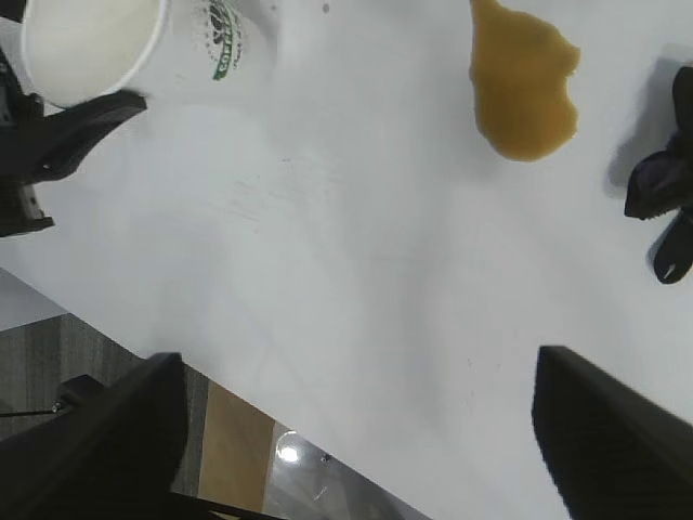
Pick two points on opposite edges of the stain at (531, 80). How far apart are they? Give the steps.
True size ≈ 5.3 cm
Endpoints: (472, 80), (566, 81)
Size in pixels = √((566 - 472)² + (81 - 80)²) = 94 px
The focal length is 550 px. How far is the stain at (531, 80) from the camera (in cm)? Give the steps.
Depth = focal length · true size / size in pixels = 550 · 5.3 / 94 = 31.0 cm
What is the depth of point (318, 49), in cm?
38.3
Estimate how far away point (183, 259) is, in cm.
46.9
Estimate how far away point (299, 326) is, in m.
0.417
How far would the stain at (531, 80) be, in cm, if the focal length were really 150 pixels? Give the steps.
Depth = focal length · true size / size in pixels = 150 · 5.3 / 94 = 8.5 cm
